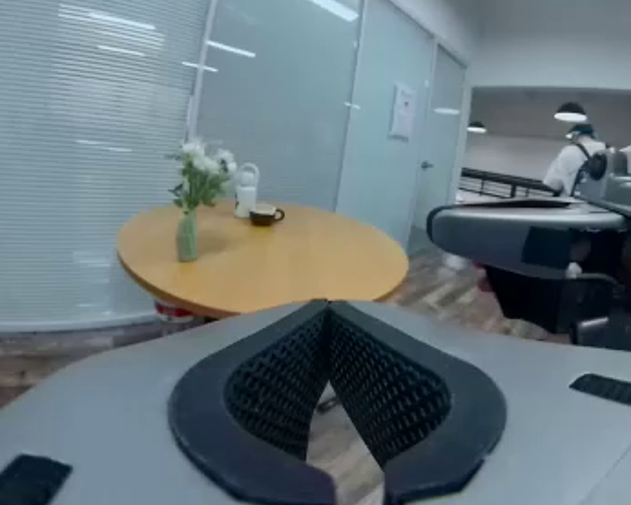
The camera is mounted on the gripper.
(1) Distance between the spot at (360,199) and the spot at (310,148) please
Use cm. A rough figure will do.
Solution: That's roughly 67 centimeters.
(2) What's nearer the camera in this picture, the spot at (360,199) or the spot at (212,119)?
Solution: Going with the spot at (212,119).
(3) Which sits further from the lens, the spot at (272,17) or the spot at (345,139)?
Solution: It's the spot at (345,139).
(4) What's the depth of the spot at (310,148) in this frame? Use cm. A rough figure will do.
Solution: Somewhere near 170 centimeters.
